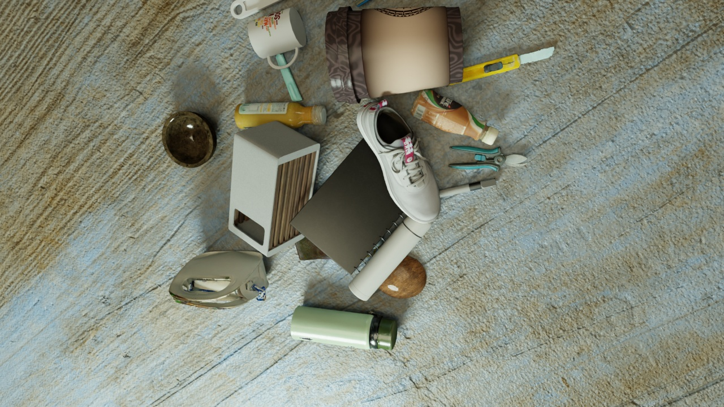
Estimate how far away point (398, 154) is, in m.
0.934
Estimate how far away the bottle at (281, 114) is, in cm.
106.9
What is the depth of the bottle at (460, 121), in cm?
98.2
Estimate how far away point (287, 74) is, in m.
1.054
